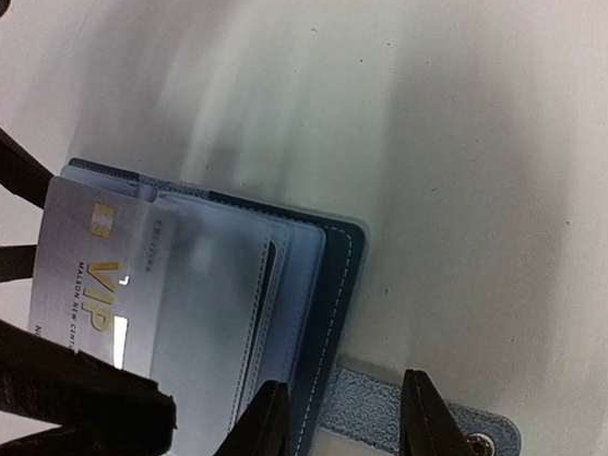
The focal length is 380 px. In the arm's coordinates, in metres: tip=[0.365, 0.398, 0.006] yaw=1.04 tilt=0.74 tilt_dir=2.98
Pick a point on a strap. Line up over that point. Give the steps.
Strap: pixel (366, 407)
Where the gripper would land: (346, 387)
Gap right in the picture ≈ 0.006 m
Gap up in the picture ≈ -0.007 m
Picture right, in the arm's axes = (cos(yaw), sin(yaw)) = (cos(1.04), sin(1.04)) = (0.506, 0.862)
Picture up, in the arm's axes = (-sin(yaw), cos(yaw)) = (-0.862, 0.506)
Move = gap right × picture right + gap up × picture up = 0.006 × (0.506, 0.862) + (-0.007) × (-0.862, 0.506) = (0.009, 0.002) m
Target = tip + move = (0.365, 0.398) + (0.009, 0.002) = (0.374, 0.400) m
Distance to move = √(0.009² + 0.002²) = 0.009 m
Lined up to begin with (within 0.02 m)? 0.009 < 0.02, so yes
